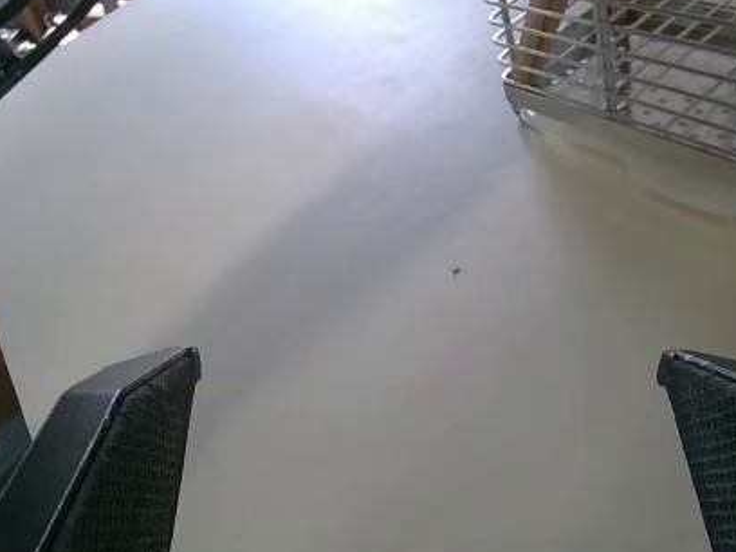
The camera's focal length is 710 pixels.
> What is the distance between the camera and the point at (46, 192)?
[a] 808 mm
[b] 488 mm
b
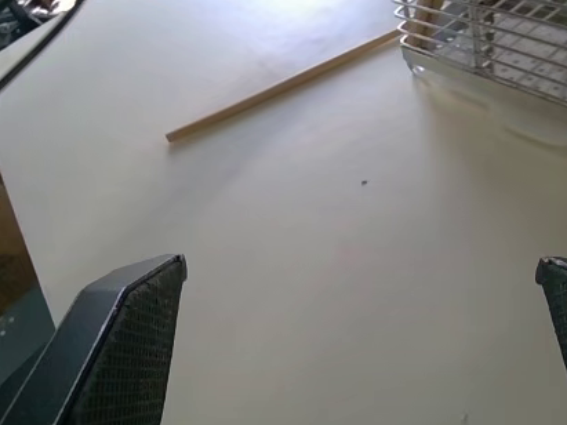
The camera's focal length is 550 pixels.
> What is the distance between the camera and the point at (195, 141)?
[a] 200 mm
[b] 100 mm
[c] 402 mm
c
